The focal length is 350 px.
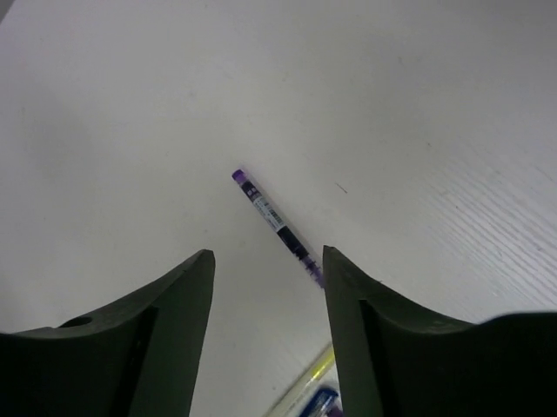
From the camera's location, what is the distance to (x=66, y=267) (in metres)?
0.32

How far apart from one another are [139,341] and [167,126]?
0.25 meters

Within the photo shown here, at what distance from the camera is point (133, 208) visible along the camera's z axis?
0.992ft

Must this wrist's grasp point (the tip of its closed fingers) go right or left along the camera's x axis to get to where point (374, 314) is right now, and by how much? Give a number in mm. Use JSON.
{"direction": "right", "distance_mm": 26}

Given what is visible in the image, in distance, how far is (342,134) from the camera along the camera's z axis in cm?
24.9

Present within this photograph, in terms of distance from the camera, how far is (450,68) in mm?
229

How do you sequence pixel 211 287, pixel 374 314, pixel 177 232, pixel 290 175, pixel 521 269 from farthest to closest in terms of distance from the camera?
1. pixel 177 232
2. pixel 290 175
3. pixel 521 269
4. pixel 211 287
5. pixel 374 314

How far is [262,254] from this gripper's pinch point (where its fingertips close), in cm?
11.5

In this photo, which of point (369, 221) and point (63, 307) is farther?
point (63, 307)

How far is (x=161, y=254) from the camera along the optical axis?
291 mm

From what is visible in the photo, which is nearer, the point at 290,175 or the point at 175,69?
the point at 290,175

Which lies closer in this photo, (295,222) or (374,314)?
(374,314)

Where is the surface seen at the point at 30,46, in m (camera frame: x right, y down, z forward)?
(-0.259, -0.171, 0.352)

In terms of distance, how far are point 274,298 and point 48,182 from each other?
0.26 meters

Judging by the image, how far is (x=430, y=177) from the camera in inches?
9.03

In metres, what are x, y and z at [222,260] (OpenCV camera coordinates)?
(-0.046, 0.039, 0.273)

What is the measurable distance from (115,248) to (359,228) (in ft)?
0.70

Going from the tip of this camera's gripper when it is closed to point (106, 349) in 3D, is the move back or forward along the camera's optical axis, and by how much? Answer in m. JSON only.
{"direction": "back", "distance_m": 0.090}

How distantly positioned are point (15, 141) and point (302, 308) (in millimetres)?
340

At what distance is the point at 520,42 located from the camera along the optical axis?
0.22 meters

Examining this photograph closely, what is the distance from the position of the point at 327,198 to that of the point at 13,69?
1.183 ft

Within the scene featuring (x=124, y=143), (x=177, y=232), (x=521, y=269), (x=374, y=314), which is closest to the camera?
(x=374, y=314)

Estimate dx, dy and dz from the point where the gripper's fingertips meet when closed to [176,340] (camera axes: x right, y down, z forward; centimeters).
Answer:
(-2.4, 1.8, -5.2)

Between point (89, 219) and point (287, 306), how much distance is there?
0.20 m

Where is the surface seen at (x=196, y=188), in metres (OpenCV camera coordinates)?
(-0.069, -0.018, 0.284)

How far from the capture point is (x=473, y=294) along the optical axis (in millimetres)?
218

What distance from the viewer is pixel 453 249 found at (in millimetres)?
223
